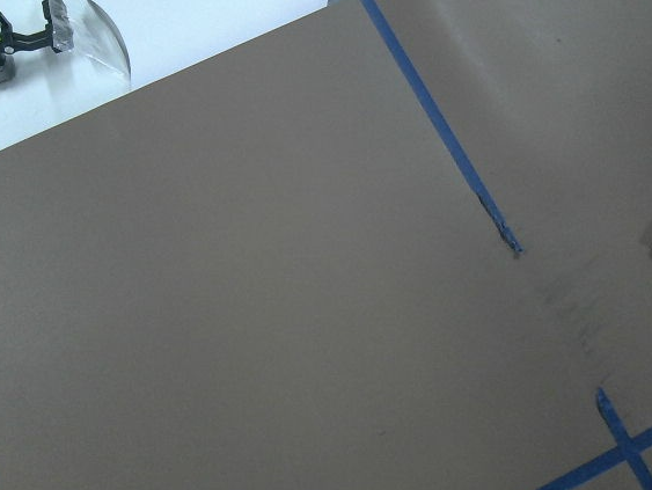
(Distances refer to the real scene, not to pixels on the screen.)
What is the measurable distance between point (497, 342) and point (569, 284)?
0.222 ft

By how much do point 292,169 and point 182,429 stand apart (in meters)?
0.204

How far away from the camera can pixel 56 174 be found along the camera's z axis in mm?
429

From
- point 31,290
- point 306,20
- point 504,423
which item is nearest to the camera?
point 504,423

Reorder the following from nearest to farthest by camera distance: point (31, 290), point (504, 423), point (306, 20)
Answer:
point (504, 423) < point (31, 290) < point (306, 20)

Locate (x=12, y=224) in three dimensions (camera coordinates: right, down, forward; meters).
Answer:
(-0.242, -0.016, 0.421)

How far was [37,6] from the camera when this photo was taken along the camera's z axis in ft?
1.816

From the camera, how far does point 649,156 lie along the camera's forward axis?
0.402 metres

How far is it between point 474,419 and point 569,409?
0.065m

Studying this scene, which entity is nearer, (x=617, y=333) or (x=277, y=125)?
(x=617, y=333)

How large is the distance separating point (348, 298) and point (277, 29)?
233mm

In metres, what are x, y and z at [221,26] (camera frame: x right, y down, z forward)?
(-0.103, -0.217, 0.536)

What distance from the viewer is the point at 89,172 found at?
42.7 centimetres

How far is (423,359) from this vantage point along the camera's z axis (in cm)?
37.6

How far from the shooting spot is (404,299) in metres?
0.387

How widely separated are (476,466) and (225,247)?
0.765ft

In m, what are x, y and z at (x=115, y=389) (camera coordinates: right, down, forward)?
(-0.149, 0.102, 0.384)

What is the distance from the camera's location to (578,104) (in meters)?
0.417

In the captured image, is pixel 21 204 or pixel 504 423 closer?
pixel 504 423

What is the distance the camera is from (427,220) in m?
0.401

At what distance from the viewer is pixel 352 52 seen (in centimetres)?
44.1

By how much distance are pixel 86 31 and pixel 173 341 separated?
34.5 cm
